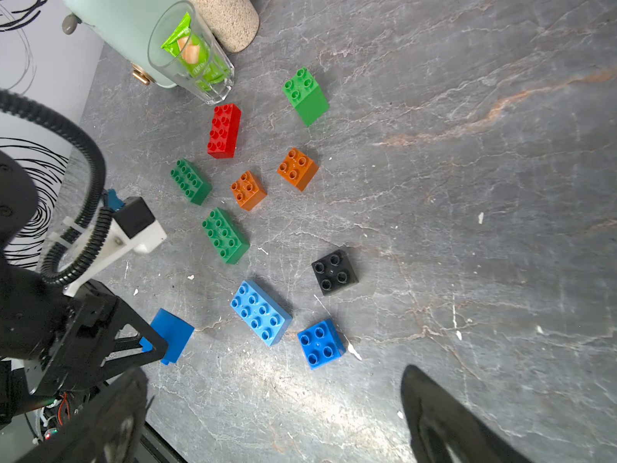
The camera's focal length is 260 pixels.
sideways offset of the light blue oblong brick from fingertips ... Left 1.5 cm
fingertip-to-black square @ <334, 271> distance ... 15.8 cm
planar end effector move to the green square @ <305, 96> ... Right 3.0 cm / up 8.4 cm
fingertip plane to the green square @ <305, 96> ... 23.6 cm
